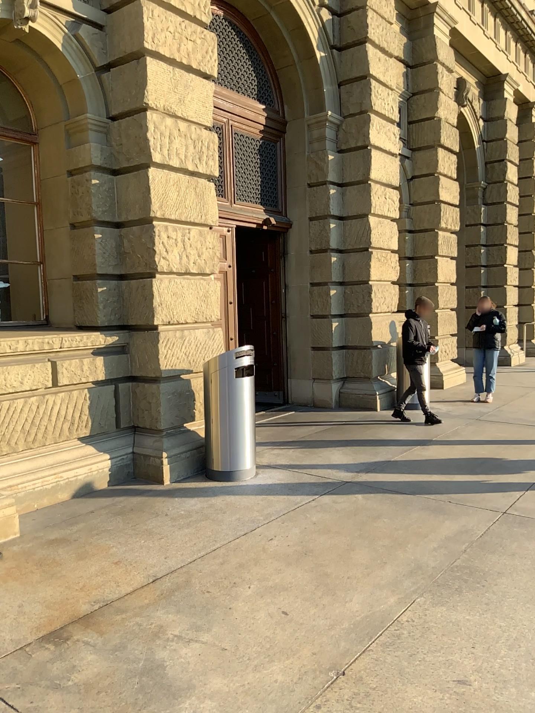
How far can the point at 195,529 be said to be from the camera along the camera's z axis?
4.37 metres

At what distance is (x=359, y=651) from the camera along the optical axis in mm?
2789

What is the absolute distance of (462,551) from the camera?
3.84m

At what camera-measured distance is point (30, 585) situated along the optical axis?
3.54 metres

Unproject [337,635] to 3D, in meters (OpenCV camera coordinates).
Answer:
(0.35, 1.42, 2.92)

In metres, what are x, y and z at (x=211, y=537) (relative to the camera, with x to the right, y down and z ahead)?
(-0.39, 1.34, 4.20)

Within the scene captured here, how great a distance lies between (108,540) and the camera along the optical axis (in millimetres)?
4168

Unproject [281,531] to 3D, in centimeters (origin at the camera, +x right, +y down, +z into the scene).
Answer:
(11, 132, 427)

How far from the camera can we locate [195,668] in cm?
269

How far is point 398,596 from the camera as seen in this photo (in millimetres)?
3295

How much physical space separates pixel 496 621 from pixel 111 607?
6.67ft

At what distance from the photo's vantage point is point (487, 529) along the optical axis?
13.7ft

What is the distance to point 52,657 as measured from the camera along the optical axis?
2809 mm

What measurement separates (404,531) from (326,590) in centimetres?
104
